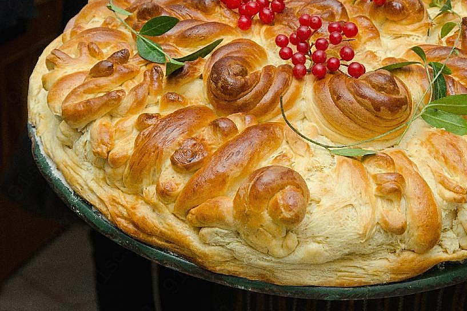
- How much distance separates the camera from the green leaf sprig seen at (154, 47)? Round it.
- 88 cm
